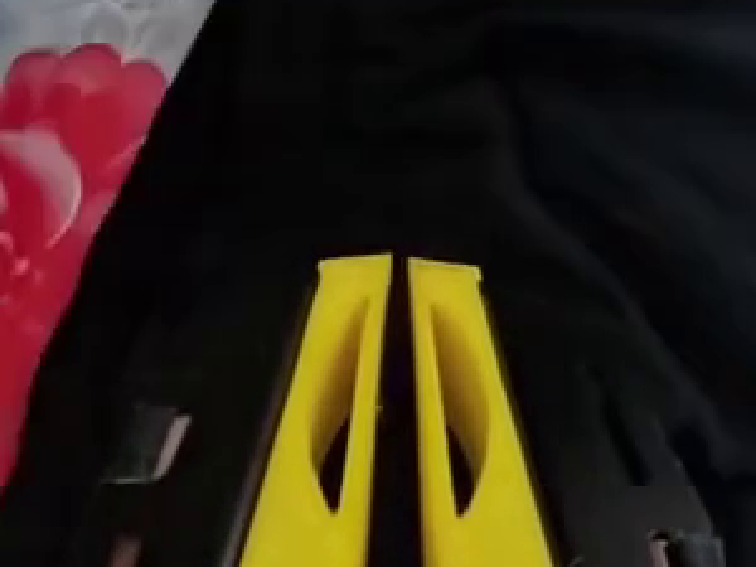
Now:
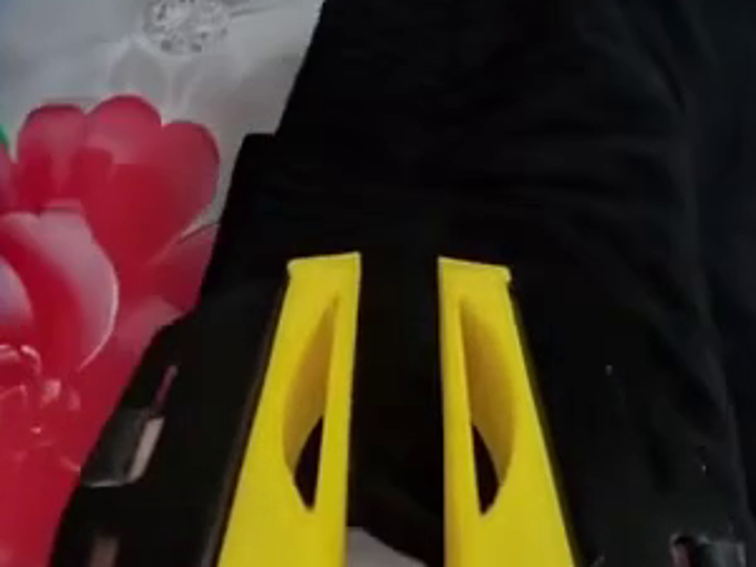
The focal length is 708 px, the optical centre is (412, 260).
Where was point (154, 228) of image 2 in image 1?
[112, 139]
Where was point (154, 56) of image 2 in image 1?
[119, 13]
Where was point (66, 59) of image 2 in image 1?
[47, 16]
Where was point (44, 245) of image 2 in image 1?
[21, 154]
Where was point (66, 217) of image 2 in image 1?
[41, 133]
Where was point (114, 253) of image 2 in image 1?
[79, 158]
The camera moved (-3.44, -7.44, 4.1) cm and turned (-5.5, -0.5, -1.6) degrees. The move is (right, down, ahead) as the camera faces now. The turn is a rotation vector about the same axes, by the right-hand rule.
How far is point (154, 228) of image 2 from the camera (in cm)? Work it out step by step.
In image 1: (112, 139)
Lens distortion: too large to triangulate
Depth ≈ 25.4 cm
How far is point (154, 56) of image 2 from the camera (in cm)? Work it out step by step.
In image 1: (119, 13)
Lens distortion: too large to triangulate
Depth ≈ 27.2 cm
